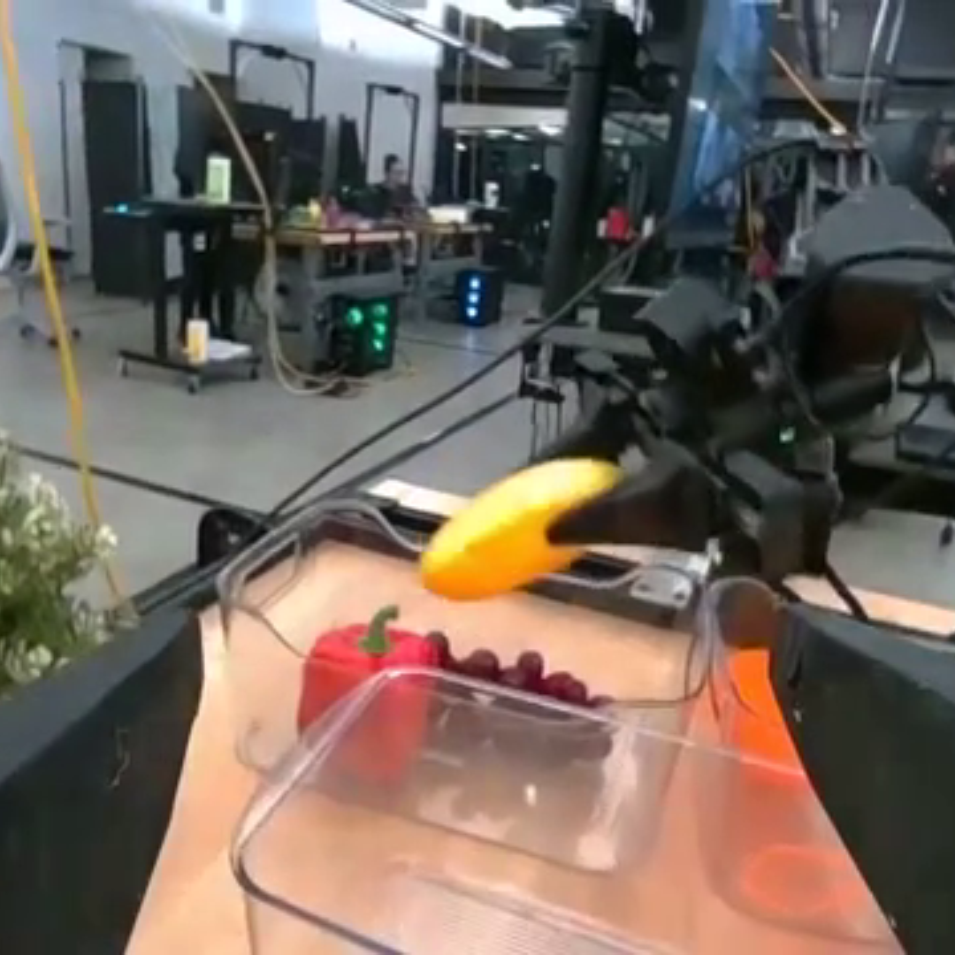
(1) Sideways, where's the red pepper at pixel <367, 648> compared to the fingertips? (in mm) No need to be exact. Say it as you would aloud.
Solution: Thirty-three millimetres left
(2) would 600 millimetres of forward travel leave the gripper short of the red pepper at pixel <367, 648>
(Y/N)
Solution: N
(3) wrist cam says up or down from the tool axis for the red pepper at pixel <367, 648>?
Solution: Down
